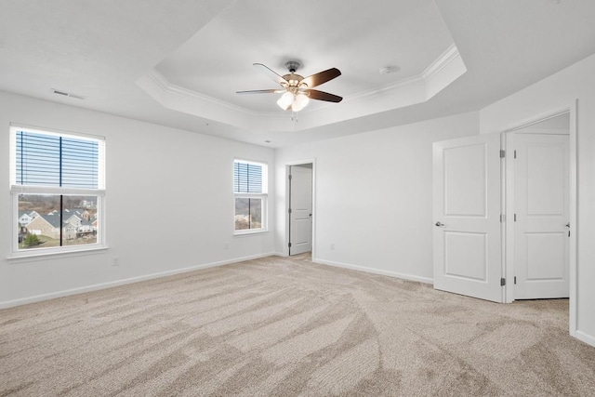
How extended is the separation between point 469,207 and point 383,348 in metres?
2.37

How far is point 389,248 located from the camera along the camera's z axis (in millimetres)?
4785

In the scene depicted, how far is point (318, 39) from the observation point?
2760mm

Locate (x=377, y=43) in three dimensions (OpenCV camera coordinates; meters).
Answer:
(0.80, -1.55, 2.83)

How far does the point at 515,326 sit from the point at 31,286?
17.8 feet

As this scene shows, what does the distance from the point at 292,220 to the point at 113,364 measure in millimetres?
4682

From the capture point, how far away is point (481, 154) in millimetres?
3666

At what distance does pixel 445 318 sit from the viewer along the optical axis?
298cm

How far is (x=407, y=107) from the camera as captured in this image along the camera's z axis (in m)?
3.82

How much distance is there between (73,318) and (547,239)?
5623 millimetres

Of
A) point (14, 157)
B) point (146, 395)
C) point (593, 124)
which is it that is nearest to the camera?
point (146, 395)

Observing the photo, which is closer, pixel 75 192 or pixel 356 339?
pixel 356 339

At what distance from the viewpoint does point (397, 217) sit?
185 inches

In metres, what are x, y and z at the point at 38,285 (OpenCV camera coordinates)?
(-3.20, 1.08, 3.51)

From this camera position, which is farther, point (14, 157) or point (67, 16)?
point (14, 157)

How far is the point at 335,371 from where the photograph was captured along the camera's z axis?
204 centimetres

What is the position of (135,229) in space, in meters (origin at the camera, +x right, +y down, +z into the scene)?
(-2.50, 0.47, 4.38)

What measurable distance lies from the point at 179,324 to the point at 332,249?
3.32 metres

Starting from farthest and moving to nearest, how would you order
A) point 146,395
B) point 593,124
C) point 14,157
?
point 14,157, point 593,124, point 146,395

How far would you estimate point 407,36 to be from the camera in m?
2.71

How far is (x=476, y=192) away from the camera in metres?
3.70

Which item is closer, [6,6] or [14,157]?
[6,6]

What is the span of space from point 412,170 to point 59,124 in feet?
16.5
